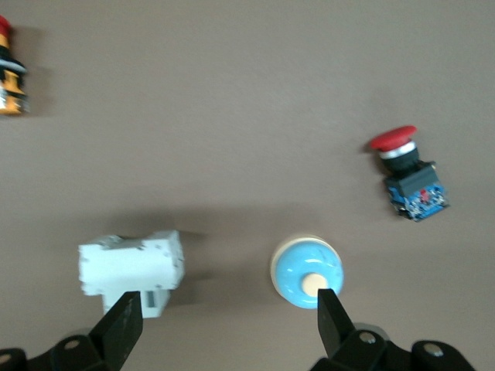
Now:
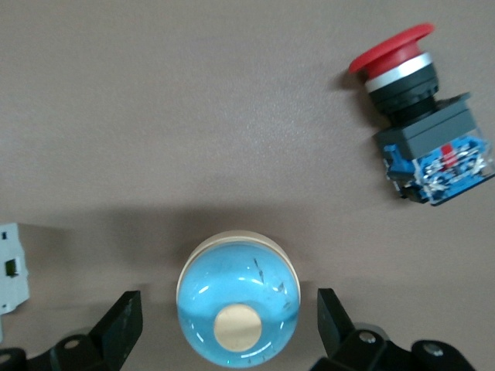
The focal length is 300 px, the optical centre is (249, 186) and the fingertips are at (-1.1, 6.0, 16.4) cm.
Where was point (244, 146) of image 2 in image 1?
[309, 185]
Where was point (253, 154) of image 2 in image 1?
[314, 189]
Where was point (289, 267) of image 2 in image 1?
[337, 255]
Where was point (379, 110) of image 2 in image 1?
[386, 168]
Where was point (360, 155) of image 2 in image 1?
[375, 190]
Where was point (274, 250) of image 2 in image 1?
[327, 245]
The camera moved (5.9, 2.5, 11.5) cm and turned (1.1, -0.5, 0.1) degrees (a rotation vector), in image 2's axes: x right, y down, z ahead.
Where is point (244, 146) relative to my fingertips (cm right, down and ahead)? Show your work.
Match in image 1: (309, 185)
Lens distortion: small
With the camera's turn undone = (309, 185) rotated by (-1.1, 0.5, -0.1) degrees = (312, 191)
Shift in x = 312 − 244 = 68 px
Pixels from centre = 312 − 249 = 63 px
Depth = (focal length × move right − pixels from centre × move ahead) ÷ shift = (300 × 5.9 − 63 × 11.5) ÷ 68 = (1770 − 724.5) ÷ 68 = 1045.5 ÷ 68 = 15.4 cm
Right of the camera = (x − centre x) × depth ÷ focal length = (244 − 249) × 15.4 ÷ 300 = -0.3 cm
Down from the camera = (y − centre y) × depth ÷ focal length = (146 − 186) × 15.4 ÷ 300 = -2.1 cm
From the fingertips = (right, down, depth) − fingertips = (-0.3, -2.1, 15.4) − (-1.1, 6.0, 16.4) = (0.8, -8.1, -1.0) cm
Between the fingers? no
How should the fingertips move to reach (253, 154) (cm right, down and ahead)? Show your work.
Match in image 1: (314, 189)
Lens distortion: small
With the camera's turn undone = (314, 189) rotated by (-1.1, 0.5, -0.1) degrees = (317, 195)
Shift in x = 317 − 253 = 64 px
Pixels from centre = 317 − 249 = 68 px
Depth = (focal length × move right − pixels from centre × move ahead) ÷ shift = (300 × 5.9 − 68 × 11.5) ÷ 64 = (1770 − 782) ÷ 64 = 988 ÷ 64 = 15.4 cm
Right of the camera = (x − centre x) × depth ÷ focal length = (253 − 249) × 15.4 ÷ 300 = 0.2 cm
Down from the camera = (y − centre y) × depth ÷ focal length = (154 − 186) × 15.4 ÷ 300 = -1.6 cm
From the fingertips = (right, down, depth) − fingertips = (0.2, -1.6, 15.4) − (-1.1, 6.0, 16.4) = (1.3, -7.6, -1.0) cm
Between the fingers? no
